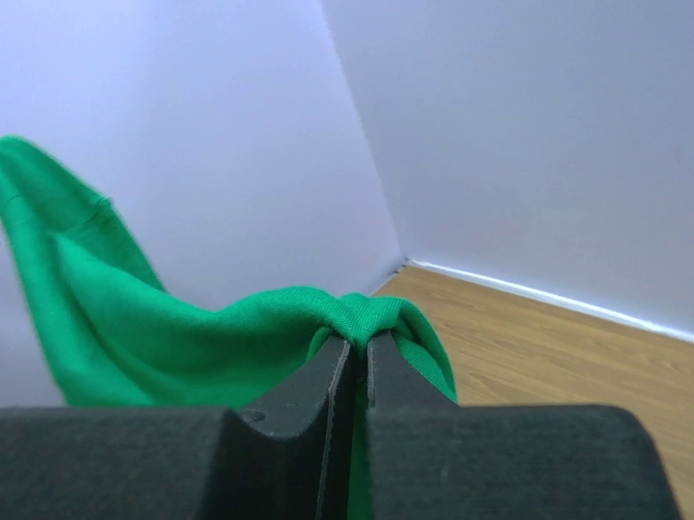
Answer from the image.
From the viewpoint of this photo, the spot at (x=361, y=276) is 46.4 inches away.
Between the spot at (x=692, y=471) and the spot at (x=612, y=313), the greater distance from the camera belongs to the spot at (x=612, y=313).
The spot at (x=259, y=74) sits 36.2 inches from the camera.
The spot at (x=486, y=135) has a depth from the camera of 33.5 inches.
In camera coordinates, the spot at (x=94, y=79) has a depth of 29.7 inches.
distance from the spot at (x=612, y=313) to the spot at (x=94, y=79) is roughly 38.4 inches
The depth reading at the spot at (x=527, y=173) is 32.8 inches.
